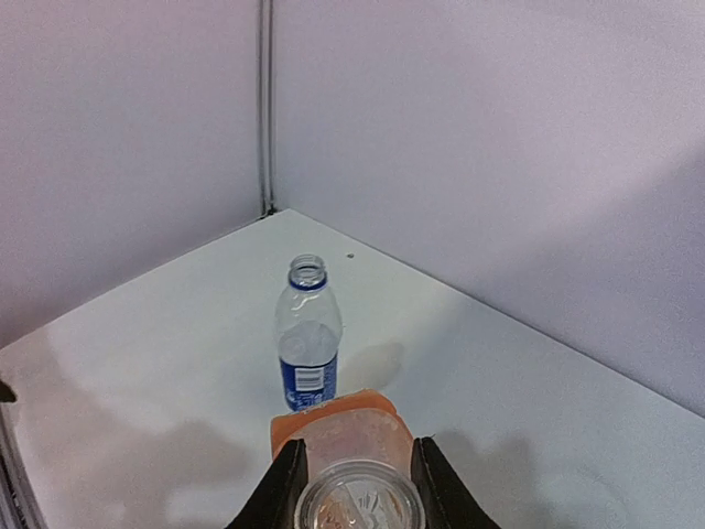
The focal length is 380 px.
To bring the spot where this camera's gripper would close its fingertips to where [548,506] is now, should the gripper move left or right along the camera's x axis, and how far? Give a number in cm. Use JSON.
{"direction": "right", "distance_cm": 21.8}

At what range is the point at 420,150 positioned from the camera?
0.585 m

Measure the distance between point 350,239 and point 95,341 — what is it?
0.517 m

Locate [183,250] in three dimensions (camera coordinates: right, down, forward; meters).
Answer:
(-0.372, -0.027, 0.760)

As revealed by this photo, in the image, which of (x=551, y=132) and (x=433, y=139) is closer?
(x=551, y=132)

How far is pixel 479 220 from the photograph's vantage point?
56.9cm

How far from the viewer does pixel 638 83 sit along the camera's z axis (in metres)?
0.331

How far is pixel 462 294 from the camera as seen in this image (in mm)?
639

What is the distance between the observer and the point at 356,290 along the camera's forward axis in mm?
632

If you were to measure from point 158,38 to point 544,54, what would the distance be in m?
0.610

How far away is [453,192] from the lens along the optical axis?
1.902 ft

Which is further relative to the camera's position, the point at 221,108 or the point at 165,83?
the point at 221,108

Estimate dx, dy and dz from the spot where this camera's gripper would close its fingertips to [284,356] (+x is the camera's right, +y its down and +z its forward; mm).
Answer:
(-62, 29, 224)

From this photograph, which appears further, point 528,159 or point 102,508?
point 528,159

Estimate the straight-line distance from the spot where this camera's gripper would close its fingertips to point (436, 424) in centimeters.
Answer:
37.5

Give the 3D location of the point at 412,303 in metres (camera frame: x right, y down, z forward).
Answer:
(0.096, 0.067, 0.614)

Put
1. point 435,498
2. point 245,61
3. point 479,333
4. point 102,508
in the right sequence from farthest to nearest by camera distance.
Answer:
1. point 245,61
2. point 479,333
3. point 102,508
4. point 435,498

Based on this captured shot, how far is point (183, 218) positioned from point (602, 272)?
770 millimetres

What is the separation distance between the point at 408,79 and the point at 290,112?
294 mm

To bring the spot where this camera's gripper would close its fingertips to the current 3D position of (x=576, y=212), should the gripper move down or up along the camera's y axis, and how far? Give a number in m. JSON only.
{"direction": "up", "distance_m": 0.123}

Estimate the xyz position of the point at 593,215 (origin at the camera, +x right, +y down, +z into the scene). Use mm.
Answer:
(328, -65, 443)

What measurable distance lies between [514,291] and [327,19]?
0.575 meters

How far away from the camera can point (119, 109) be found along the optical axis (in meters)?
0.519

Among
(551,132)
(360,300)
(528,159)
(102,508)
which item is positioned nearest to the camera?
(102,508)

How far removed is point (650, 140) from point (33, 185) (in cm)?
89.3

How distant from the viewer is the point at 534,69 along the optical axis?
41.3cm

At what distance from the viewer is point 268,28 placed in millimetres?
658
